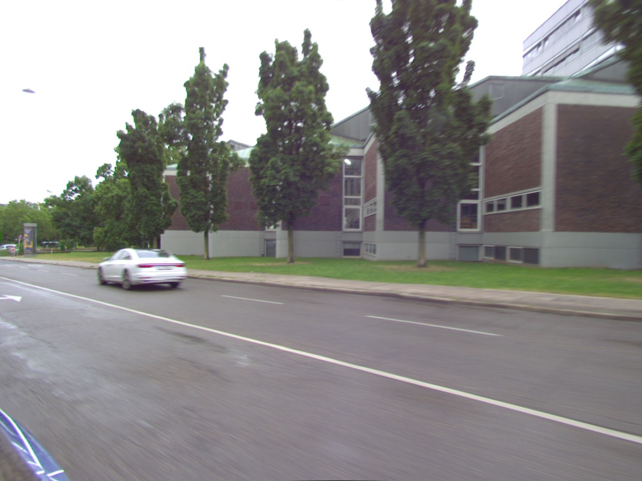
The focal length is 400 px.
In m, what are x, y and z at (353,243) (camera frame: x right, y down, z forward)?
(2.69, 0.22, 33.18)

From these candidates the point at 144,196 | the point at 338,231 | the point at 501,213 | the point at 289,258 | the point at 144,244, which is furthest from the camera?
the point at 144,244

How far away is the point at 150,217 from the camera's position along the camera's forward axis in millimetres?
39425

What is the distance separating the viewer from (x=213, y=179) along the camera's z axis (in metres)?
32.2

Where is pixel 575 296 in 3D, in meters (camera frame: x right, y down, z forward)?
(7.03, 1.52, 10.74)

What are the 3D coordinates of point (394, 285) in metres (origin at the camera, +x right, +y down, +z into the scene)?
(2.78, 1.63, 14.93)

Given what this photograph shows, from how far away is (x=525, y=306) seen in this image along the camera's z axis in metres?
9.68

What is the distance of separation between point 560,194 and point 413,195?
7.26m

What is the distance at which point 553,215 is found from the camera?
62.1 ft

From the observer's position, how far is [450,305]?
35.4 ft

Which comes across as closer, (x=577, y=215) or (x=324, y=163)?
(x=577, y=215)

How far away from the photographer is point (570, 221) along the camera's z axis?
62.3 ft

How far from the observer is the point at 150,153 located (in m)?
40.7

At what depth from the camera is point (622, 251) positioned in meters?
19.1

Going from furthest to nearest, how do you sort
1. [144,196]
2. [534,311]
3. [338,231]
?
1. [144,196]
2. [338,231]
3. [534,311]

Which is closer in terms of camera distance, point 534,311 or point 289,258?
point 534,311

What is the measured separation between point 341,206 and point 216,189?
10116 mm

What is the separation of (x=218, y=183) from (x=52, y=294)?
2009cm

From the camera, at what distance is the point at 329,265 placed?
77.8 feet

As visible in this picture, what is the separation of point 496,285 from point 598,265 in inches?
384

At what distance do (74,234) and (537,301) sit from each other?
77293 millimetres

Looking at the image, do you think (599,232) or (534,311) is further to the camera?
(599,232)

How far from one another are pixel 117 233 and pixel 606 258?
169 ft
